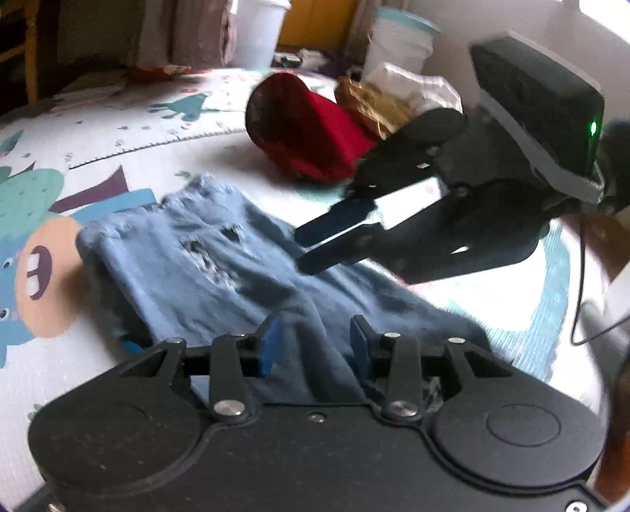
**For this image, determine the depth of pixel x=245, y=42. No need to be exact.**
937 mm

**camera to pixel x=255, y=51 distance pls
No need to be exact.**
989 mm

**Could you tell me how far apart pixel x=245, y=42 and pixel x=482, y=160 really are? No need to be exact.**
1206 mm

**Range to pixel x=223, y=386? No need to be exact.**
69 mm

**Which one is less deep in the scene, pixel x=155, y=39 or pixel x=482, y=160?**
pixel x=482, y=160

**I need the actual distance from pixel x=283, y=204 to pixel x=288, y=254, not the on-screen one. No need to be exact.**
114 mm

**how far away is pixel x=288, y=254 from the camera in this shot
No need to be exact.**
261 mm

